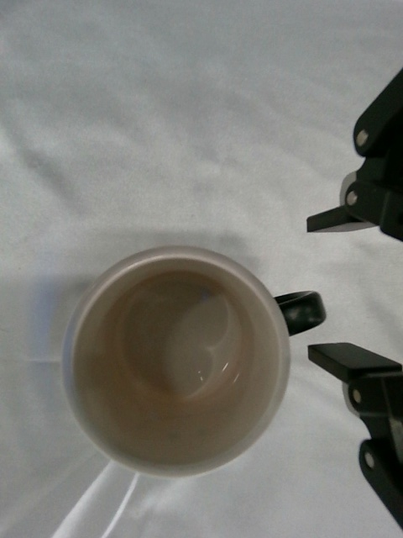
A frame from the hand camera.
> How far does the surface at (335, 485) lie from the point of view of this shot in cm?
Approximately 21.5 centimeters
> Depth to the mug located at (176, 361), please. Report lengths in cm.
Approximately 21.2 centimeters
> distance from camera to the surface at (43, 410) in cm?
Approximately 20.8 centimeters
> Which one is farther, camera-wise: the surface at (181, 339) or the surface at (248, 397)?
The surface at (181, 339)
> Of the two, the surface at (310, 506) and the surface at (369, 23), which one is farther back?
The surface at (369, 23)
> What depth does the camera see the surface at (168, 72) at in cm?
Approximately 24.0 centimeters
